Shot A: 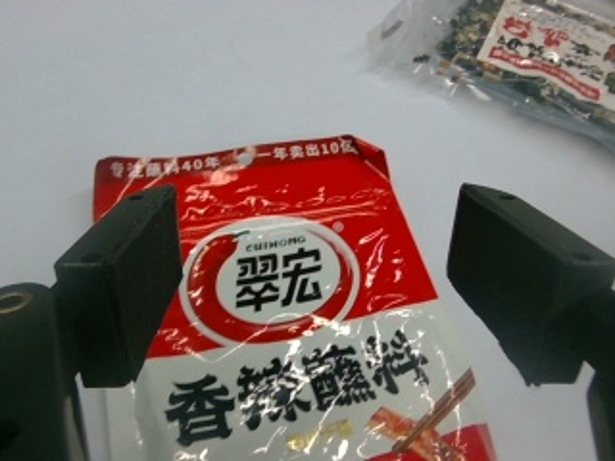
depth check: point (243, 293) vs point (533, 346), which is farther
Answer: Point (243, 293).
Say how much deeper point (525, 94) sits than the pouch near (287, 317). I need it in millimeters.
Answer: Approx. 90 mm.
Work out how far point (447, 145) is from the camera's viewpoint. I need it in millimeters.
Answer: Approx. 267 mm.
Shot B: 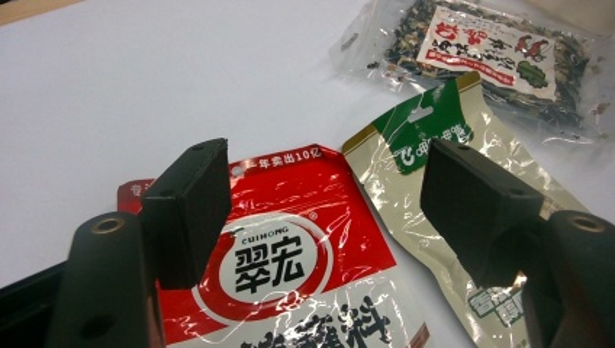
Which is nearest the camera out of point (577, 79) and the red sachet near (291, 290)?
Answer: The red sachet near (291, 290).
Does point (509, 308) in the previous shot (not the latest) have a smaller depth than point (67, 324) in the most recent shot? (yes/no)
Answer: No.
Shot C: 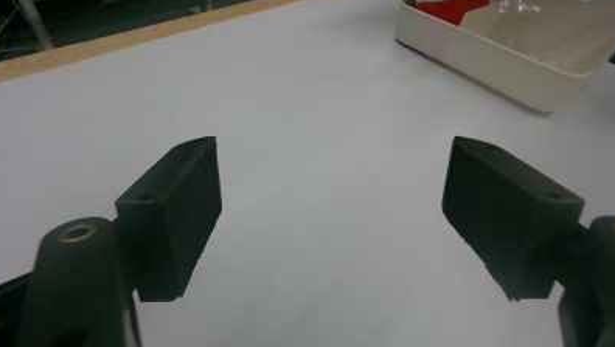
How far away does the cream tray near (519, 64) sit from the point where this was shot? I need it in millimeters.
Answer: Approx. 339 mm.
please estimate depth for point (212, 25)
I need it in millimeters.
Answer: Approx. 422 mm.
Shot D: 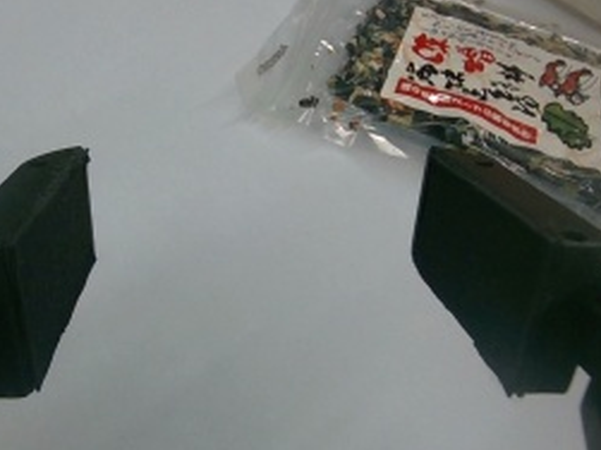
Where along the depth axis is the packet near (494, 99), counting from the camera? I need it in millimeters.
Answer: Approx. 306 mm.
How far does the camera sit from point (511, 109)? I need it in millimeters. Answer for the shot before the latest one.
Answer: Approx. 358 mm.
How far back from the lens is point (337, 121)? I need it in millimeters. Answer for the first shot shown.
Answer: Approx. 265 mm.
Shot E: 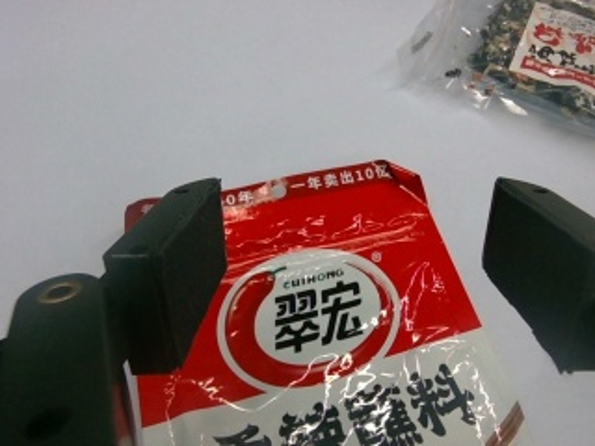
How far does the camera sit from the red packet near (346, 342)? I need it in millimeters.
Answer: Approx. 183 mm.
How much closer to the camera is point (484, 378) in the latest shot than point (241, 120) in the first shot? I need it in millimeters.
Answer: 80 mm.
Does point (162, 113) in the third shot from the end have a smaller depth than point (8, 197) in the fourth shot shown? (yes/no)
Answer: No.
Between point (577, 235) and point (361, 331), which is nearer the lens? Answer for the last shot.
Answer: Point (577, 235).
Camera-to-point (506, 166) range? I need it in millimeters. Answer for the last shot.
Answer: Approx. 242 mm.
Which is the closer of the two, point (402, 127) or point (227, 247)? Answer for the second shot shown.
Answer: Point (227, 247).
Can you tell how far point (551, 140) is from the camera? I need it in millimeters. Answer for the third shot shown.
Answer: Approx. 328 mm.
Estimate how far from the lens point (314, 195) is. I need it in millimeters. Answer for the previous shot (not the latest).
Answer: Approx. 262 mm.
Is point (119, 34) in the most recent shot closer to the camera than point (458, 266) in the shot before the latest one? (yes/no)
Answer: No.
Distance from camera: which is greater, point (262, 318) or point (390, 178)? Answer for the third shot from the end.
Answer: Point (390, 178).
